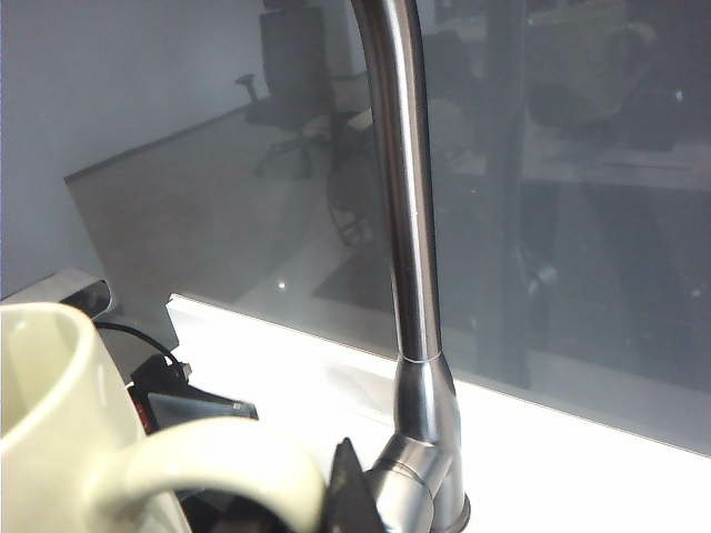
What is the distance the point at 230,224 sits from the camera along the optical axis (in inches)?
17.02

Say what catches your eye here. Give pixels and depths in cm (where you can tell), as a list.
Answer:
- cream mug [50,433]
- brushed-steel faucet [407,257]: 24.9 cm

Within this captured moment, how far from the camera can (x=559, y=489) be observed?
35.2 centimetres

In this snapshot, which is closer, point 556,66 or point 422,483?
point 556,66

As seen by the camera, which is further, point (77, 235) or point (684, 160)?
point (77, 235)

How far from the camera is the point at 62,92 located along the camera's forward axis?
18.44 inches

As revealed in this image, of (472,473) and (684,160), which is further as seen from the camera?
(472,473)

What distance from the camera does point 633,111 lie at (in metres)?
0.236

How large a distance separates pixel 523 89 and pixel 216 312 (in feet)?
1.245

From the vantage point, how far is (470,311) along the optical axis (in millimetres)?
345

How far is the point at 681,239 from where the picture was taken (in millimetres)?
253

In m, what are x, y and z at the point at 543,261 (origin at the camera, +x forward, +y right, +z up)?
(0.298, 0.107, 0.002)

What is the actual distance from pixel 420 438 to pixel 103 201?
0.403 meters

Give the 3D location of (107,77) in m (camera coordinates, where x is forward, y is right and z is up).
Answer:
(0.425, -0.213, 0.157)

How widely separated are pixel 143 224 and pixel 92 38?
0.169m

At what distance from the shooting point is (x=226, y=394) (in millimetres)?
487

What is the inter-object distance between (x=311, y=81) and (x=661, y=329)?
0.252m

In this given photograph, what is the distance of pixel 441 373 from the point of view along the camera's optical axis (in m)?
0.288
